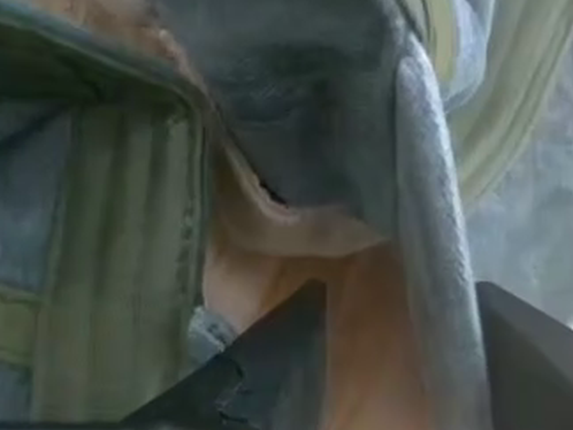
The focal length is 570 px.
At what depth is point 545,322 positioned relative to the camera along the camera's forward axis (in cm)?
8.2

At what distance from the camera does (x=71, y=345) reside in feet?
0.38

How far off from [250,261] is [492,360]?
0.08 metres

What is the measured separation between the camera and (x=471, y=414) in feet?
0.28

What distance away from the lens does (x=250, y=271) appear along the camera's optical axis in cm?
15.6

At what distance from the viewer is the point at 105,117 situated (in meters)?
0.11

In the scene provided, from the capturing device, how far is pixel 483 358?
0.09 metres

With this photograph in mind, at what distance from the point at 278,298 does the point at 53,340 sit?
0.06m

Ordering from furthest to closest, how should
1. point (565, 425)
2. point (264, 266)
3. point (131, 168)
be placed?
point (264, 266) → point (131, 168) → point (565, 425)

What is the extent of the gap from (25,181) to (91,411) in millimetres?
48

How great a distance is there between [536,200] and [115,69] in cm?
12.9

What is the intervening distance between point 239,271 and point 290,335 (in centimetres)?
7.4

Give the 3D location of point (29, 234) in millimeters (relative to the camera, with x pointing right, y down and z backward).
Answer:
(-53, 4, -125)

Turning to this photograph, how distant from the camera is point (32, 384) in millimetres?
120

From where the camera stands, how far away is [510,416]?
0.276ft

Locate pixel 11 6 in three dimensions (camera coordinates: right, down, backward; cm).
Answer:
(-3.5, -2.7, -7.8)

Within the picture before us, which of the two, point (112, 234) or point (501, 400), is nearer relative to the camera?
point (501, 400)

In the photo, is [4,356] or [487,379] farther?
[4,356]

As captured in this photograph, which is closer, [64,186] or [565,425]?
[565,425]

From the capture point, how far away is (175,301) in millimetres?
105

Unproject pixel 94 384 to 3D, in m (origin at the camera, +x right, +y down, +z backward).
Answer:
(-0.035, 0.032, -0.112)

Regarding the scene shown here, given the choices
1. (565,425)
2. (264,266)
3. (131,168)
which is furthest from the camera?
(264,266)

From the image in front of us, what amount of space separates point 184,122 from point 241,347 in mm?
44
